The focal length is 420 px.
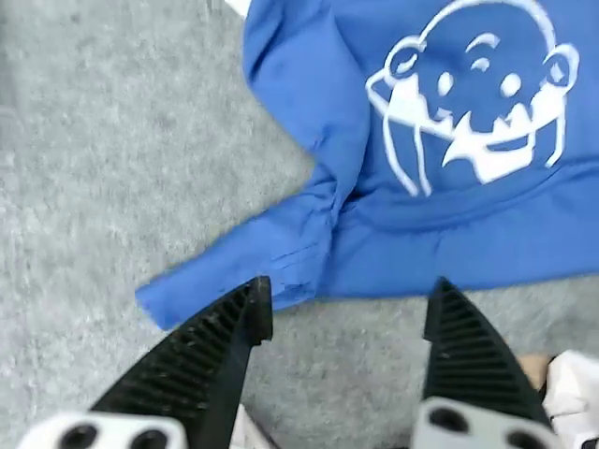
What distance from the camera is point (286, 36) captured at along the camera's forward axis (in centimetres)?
25.1

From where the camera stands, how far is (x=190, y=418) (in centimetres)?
7.9

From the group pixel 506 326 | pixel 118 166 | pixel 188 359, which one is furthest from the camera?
pixel 506 326

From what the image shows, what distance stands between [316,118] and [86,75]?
0.134m

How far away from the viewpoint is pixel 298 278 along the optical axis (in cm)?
25.0

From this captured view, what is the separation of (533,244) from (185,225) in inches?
8.73

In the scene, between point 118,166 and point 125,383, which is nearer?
point 125,383

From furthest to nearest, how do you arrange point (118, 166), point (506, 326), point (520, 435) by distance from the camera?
1. point (506, 326)
2. point (118, 166)
3. point (520, 435)

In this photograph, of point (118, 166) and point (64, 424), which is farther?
point (118, 166)

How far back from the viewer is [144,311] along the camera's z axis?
0.258m

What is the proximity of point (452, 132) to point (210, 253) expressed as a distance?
0.546 feet

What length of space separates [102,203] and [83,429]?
7.77 inches

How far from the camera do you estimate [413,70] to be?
0.851ft

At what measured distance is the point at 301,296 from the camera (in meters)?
0.254

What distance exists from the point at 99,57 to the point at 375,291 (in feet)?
0.703

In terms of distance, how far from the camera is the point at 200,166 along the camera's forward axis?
0.254 m

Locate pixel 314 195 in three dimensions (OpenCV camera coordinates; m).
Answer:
(0.016, -0.015, 0.255)

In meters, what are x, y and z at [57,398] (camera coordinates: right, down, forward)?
(-0.139, 0.108, 0.257)

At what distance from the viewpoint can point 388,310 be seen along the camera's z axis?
272mm

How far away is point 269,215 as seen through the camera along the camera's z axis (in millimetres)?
252

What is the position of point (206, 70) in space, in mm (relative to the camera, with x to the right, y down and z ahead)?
(-48, -87, 249)

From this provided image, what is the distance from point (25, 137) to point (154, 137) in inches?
2.80
